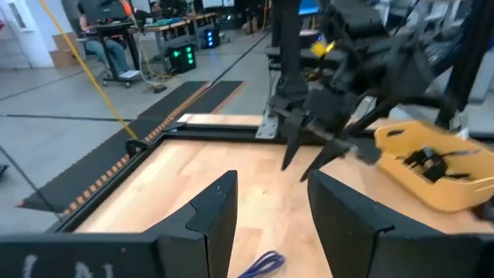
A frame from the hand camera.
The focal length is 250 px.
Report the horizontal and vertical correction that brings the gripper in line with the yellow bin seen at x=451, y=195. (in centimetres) 32.4 centimeters to the right; 16.9 centimeters down
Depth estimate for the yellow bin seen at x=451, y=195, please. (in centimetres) 40.8 centimeters
